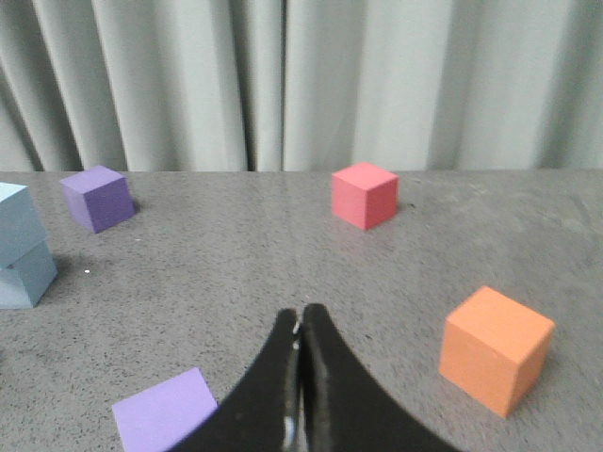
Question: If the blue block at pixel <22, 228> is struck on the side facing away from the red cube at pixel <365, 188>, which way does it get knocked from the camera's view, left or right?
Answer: right

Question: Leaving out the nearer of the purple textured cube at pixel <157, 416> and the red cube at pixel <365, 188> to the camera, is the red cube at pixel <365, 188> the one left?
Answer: yes

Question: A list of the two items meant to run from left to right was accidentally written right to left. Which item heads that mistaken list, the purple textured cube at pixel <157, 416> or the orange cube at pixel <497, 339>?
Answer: the orange cube

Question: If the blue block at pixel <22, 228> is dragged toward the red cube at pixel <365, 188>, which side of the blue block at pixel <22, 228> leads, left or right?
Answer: right

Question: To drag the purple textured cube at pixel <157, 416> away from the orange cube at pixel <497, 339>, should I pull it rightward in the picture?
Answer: no

